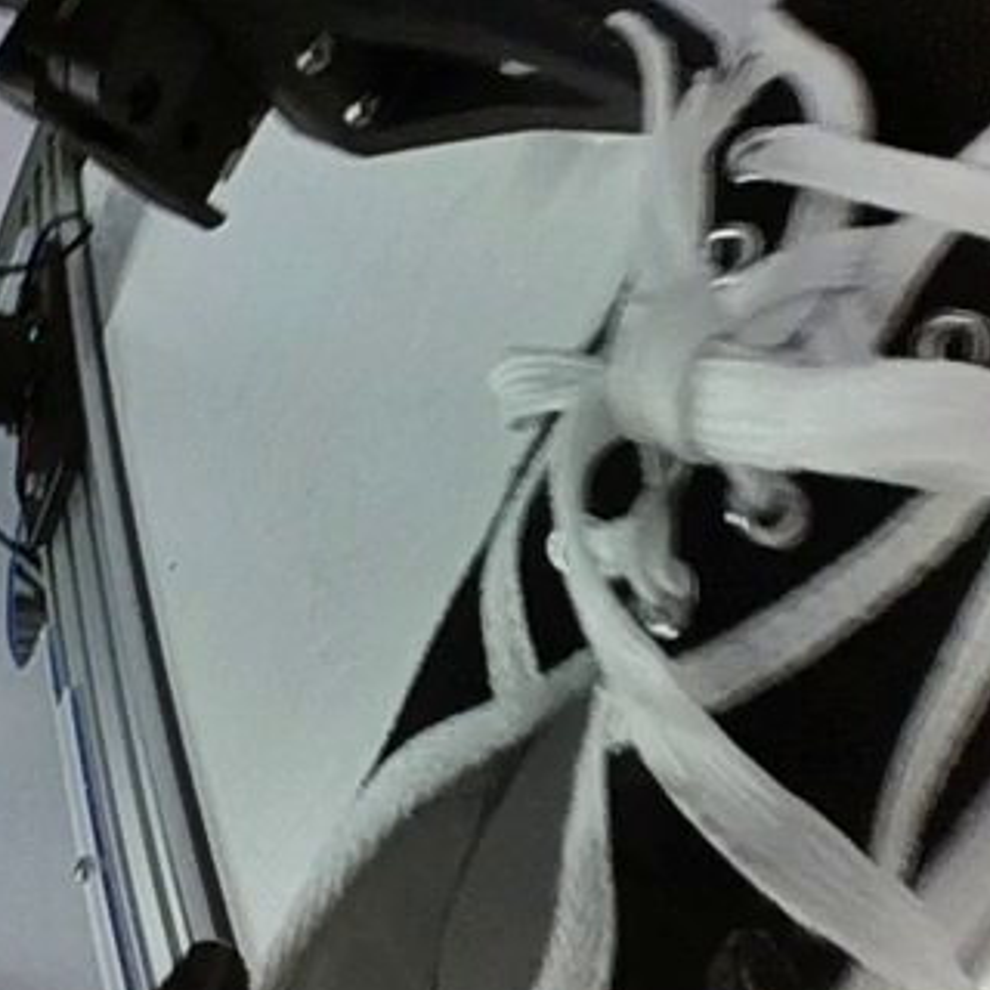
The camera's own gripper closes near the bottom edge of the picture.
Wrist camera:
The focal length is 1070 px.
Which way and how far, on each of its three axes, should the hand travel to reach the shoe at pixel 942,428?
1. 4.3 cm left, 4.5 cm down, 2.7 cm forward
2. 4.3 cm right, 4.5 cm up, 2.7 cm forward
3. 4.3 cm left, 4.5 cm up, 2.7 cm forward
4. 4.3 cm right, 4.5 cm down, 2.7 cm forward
2.
